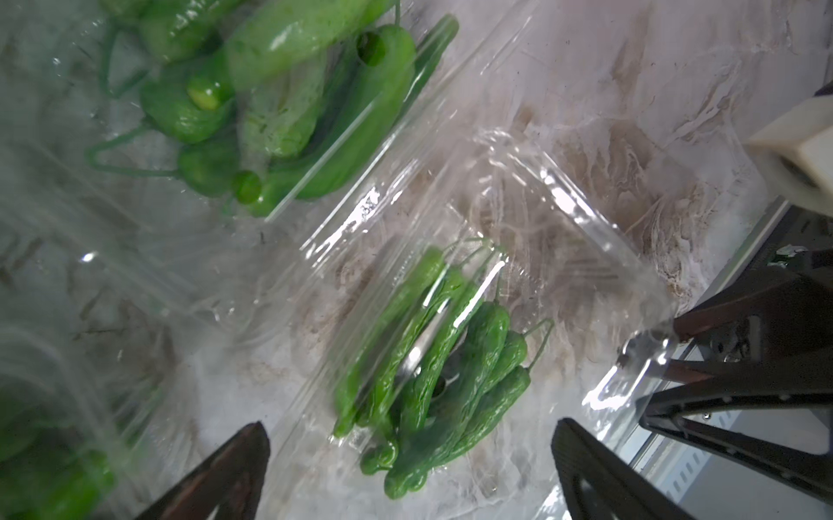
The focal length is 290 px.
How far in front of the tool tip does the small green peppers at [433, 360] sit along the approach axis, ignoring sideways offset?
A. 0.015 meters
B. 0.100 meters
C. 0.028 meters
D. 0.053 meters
D.
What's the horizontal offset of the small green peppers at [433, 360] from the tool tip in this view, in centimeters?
Right: 1.1 centimeters.
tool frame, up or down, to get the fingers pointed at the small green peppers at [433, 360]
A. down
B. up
A.
